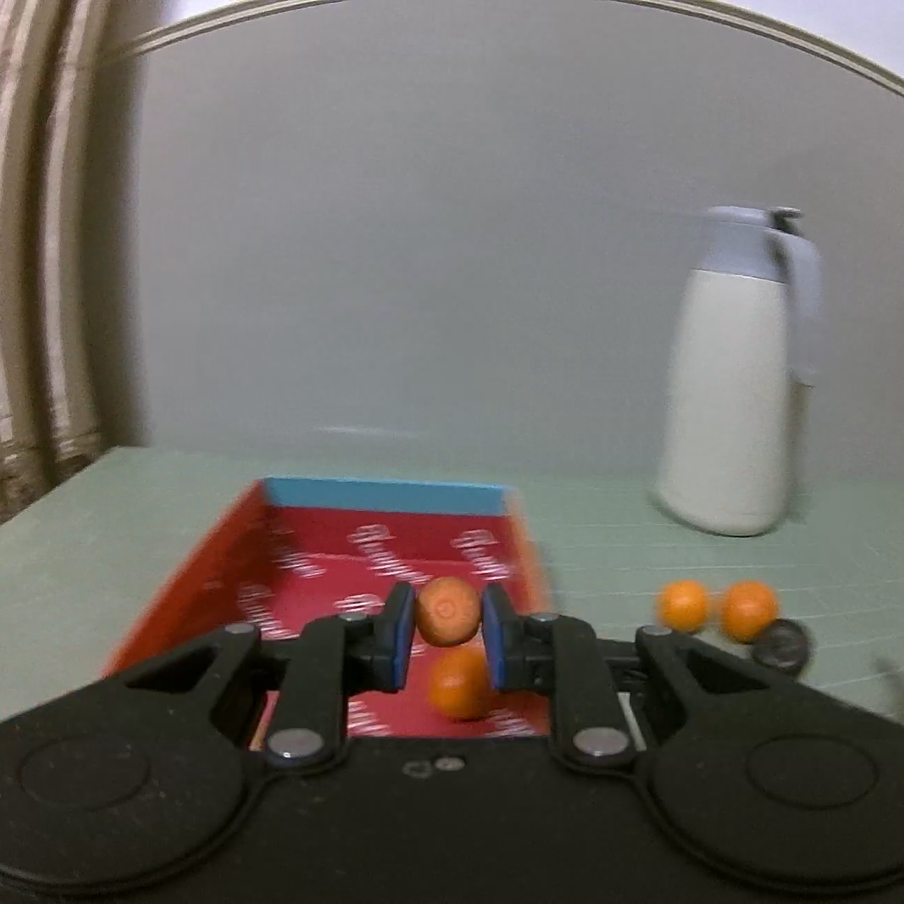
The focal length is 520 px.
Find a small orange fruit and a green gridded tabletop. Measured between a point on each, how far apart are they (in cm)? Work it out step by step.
Small orange fruit: at (448, 612), depth ≈ 13.2 cm
Green gridded tabletop: at (116, 515), depth ≈ 38.2 cm
Difference across the image ≈ 29.3 cm
Depth difference = 38.2 - 13.2 = 25.0 cm
Distance = √(difference across the image² + depth difference²) = √(29.3² + 25.0²) = 38.5 cm
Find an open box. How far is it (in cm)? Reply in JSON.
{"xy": [387, 496], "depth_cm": 33.3}
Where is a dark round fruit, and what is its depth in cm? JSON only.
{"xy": [781, 644], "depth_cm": 22.9}
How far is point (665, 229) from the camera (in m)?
0.452
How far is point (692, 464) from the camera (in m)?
0.390
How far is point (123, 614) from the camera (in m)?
0.264
